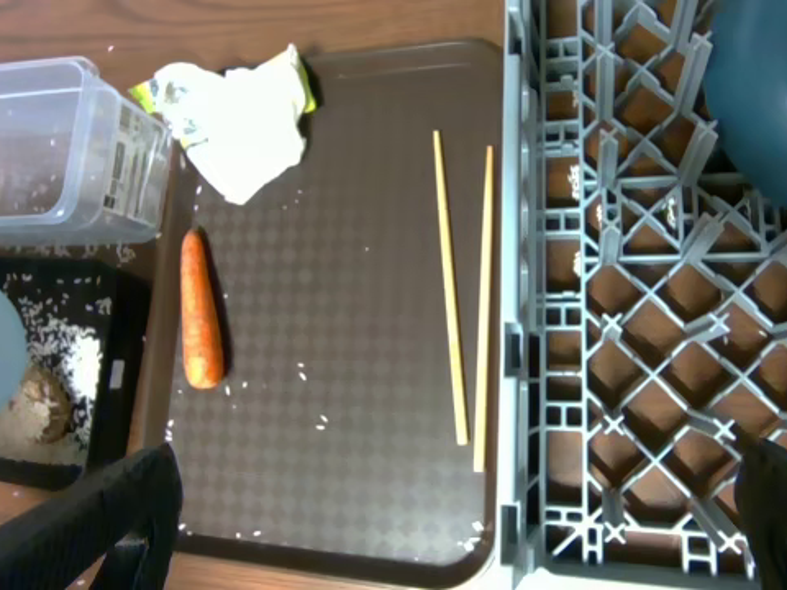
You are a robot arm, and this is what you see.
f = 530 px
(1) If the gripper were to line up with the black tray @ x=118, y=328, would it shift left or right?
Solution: left
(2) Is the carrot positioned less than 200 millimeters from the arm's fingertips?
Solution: No
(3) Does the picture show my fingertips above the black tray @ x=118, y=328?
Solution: No
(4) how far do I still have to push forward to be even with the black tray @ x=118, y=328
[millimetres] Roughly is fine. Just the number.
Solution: 308
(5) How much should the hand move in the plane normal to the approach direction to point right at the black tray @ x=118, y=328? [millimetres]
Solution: 286 left / 136 down
